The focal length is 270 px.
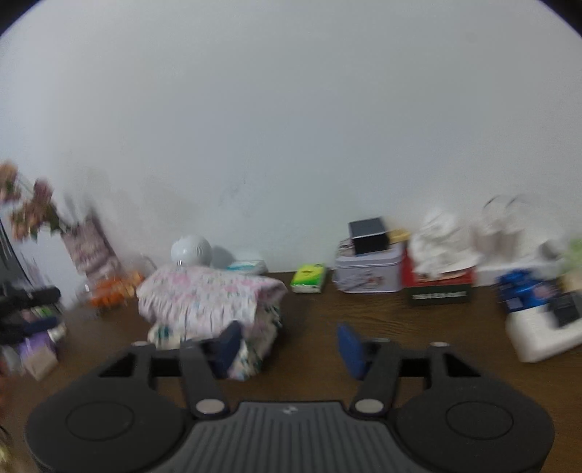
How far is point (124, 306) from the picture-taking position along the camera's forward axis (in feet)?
1.814

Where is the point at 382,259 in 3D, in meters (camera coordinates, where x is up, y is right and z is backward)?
(0.001, 0.125, -0.341)

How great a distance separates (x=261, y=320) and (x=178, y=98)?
15.72 inches

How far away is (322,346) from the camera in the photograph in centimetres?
32.2

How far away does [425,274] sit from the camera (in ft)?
0.966

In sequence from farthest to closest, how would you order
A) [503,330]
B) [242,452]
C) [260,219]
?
[260,219]
[503,330]
[242,452]

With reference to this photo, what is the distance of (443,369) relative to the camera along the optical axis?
6.7 cm

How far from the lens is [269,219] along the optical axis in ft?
1.535

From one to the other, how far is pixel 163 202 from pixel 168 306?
30.7 centimetres

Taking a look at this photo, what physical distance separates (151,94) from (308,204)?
367 millimetres

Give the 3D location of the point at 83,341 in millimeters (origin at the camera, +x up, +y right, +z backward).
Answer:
(-189, -479, -481)

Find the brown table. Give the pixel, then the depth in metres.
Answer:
[418,328], 0.293 metres

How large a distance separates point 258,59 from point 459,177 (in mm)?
338

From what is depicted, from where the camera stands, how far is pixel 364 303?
35.9cm

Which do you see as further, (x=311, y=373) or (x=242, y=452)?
(x=311, y=373)

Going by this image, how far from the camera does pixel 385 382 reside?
0.064 meters

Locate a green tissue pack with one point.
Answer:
[308,278]

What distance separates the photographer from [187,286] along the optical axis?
0.326 meters

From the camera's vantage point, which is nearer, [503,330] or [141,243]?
[503,330]
